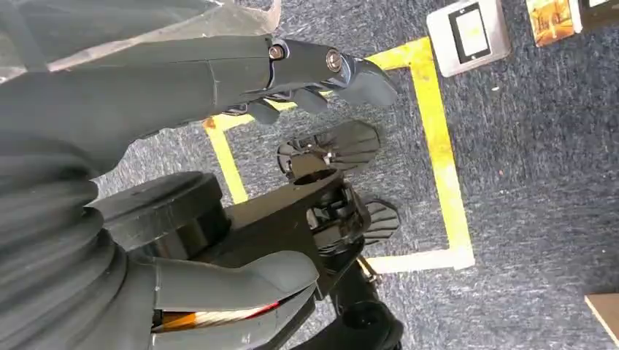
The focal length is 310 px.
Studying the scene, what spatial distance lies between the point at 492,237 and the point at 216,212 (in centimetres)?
61.3

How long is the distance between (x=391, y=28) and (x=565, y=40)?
28.2cm

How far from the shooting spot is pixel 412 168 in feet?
2.109

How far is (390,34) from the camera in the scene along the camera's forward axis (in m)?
0.578

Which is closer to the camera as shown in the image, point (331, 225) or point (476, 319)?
point (331, 225)

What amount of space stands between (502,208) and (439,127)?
20.4cm

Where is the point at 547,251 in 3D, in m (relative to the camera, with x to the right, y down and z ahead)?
(0.460, 0.148, 0.614)

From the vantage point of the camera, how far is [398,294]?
747mm

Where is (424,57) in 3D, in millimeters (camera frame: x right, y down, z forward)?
(201, -220, 573)

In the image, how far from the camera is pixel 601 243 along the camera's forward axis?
0.583 m

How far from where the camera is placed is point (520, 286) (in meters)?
0.650

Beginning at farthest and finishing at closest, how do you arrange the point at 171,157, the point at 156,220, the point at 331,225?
the point at 171,157, the point at 331,225, the point at 156,220

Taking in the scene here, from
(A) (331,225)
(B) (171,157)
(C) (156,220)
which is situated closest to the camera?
(C) (156,220)

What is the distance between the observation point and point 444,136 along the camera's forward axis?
0.604m

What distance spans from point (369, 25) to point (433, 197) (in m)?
0.364

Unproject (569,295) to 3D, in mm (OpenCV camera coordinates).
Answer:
(517, 242, 627)

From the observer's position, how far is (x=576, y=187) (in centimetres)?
56.6

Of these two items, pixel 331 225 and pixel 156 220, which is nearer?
pixel 156 220

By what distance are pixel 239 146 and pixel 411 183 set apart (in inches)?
16.14

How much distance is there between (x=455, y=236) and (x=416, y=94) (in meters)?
0.309

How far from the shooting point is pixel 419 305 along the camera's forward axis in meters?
0.737

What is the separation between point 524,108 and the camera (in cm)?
55.0

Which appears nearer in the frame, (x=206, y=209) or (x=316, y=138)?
(x=206, y=209)
